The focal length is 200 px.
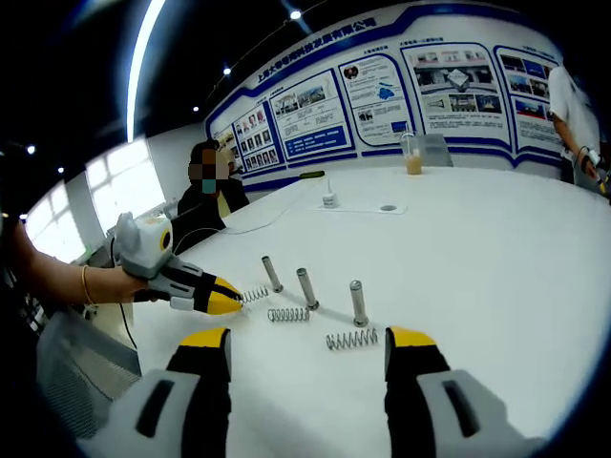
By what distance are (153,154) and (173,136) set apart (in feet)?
2.118

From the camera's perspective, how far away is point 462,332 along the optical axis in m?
0.142

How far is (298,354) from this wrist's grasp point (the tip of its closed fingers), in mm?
89

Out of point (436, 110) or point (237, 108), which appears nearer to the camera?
point (436, 110)

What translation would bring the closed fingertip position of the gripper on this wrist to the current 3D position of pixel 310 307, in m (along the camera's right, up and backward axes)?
(-0.002, -0.030, -0.121)

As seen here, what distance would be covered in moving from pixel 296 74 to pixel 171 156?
3.408m

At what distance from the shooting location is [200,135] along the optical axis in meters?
4.037

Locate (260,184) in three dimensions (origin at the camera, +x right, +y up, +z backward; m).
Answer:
(-0.953, 1.000, -3.745)

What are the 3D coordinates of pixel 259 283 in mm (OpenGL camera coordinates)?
(-84, -81, -326)

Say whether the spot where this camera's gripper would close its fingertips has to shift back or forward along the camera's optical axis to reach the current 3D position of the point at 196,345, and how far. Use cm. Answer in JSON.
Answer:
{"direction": "back", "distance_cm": 5.0}

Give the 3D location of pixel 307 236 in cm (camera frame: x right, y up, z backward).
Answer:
(-0.3, -0.1, -44.7)

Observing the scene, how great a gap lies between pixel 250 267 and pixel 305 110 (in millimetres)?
2599

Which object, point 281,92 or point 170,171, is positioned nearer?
point 281,92

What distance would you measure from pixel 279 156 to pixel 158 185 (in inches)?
114.43

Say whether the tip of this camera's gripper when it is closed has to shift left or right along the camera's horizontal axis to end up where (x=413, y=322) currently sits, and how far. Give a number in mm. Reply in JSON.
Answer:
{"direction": "right", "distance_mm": 108}

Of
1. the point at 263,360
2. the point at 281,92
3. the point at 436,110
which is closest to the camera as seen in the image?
the point at 263,360

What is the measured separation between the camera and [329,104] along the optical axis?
81.42 inches

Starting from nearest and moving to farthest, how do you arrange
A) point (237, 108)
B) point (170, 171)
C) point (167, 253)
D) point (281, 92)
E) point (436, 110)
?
point (167, 253) → point (436, 110) → point (281, 92) → point (237, 108) → point (170, 171)

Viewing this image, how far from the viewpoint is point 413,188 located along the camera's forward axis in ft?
1.867

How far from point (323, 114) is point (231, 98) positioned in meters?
2.135

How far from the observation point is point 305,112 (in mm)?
2329

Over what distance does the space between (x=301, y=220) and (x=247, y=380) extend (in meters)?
0.432

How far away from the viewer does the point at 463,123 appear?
1262 mm

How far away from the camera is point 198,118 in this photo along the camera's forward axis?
3886 mm

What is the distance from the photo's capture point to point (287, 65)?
2.023 meters

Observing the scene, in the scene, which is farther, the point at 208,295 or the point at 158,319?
the point at 158,319

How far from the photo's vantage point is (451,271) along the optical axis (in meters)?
0.225
